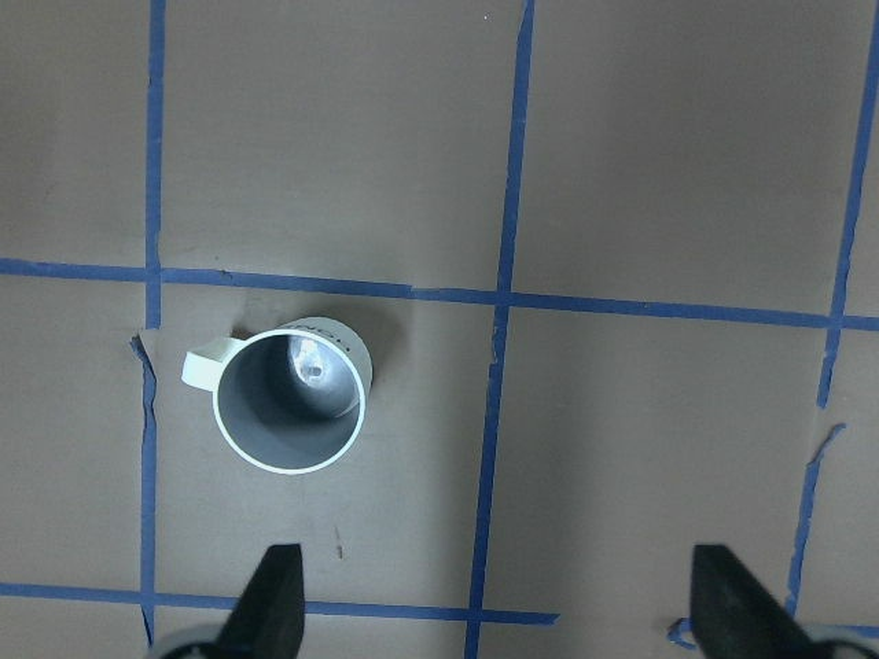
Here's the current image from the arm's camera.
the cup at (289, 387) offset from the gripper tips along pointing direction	29 cm.
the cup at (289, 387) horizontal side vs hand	Left.
